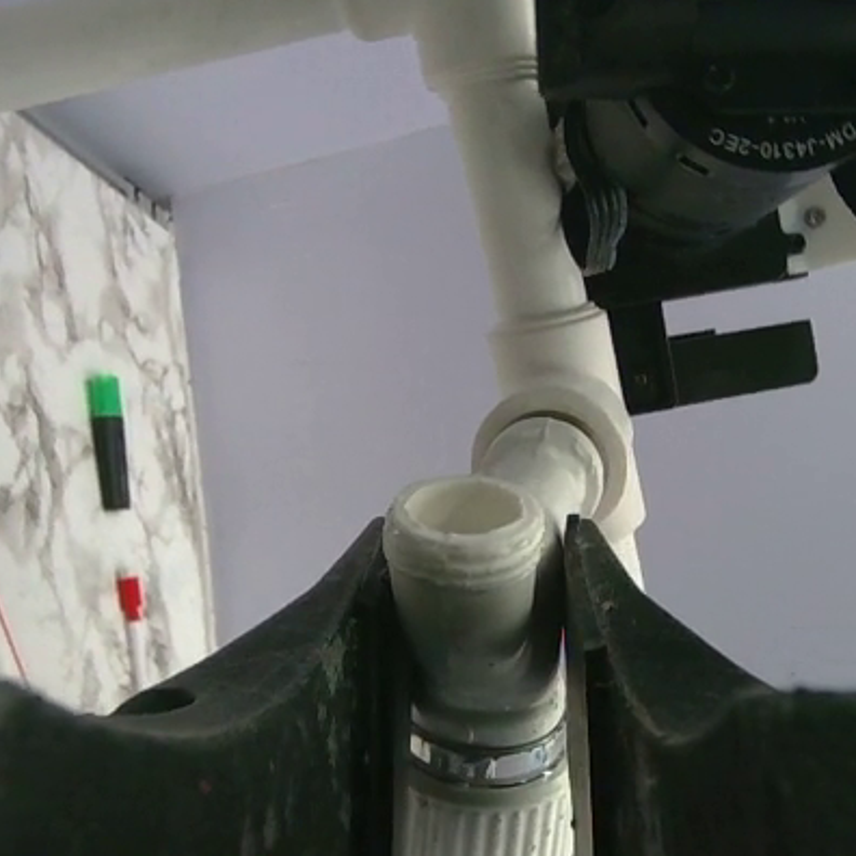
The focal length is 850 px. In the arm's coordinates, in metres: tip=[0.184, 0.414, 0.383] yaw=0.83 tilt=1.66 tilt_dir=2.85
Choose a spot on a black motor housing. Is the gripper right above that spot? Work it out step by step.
Black motor housing: pixel (796, 55)
Going straight down, the gripper lands: left of the image
Gap right in the image ~ -0.064 m, after correcting for the viewing angle (in raw pixels, the point is right of the landing spot)
Gap up in the image ~ 0.033 m
Image right, in the arm's axes = (cos(yaw), sin(yaw)) = (cos(0.83), sin(0.83)) = (0.675, 0.738)
Image up, in the arm's axes = (-sin(yaw), cos(yaw)) = (-0.738, 0.675)
Move = gap right * image right + gap up * image up = -0.064 * (0.675, 0.738) + 0.033 * (-0.738, 0.675) = (-0.068, -0.025) m
Target = tip + move = (0.184, 0.414) + (-0.068, -0.025) = (0.116, 0.389) m
Distance to move = sqrt((-0.068)**2 + (-0.025)**2) = 0.072 m
Lined up (within 0.02 m)? 0.072 >= 0.02, so no
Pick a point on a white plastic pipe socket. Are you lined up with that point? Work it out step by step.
White plastic pipe socket: pixel (565, 448)
Going straight down, the gripper lands: left of the image
Gap right in the image ~ 0.006 m
Gap up in the image ~ 0.044 m
Image right, in the arm's axes = (cos(yaw), sin(yaw)) = (cos(0.83), sin(0.83)) = (0.675, 0.738)
Image up, in the arm's axes = (-sin(yaw), cos(yaw)) = (-0.738, 0.675)
Move = gap right * image right + gap up * image up = 0.006 * (0.675, 0.738) + 0.044 * (-0.738, 0.675) = (-0.028, 0.034) m
Target = tip + move = (0.184, 0.414) + (-0.028, 0.034) = (0.156, 0.448) m
Distance to move = sqrt((-0.028)**2 + 0.034**2) = 0.044 m
Lined up (within 0.02 m)? 0.044 >= 0.02, so no
